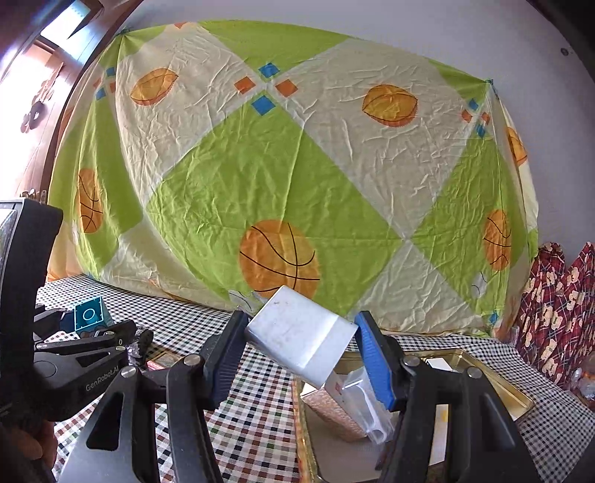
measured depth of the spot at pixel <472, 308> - 44 centimeters.
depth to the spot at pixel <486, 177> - 42 centimeters.
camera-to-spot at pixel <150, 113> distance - 36 centimeters.
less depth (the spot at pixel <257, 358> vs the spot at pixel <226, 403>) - The spot at pixel <226, 403>.
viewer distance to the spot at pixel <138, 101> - 35 centimeters.
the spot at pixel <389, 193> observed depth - 41 centimeters.
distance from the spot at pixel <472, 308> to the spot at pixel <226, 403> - 57 centimeters.
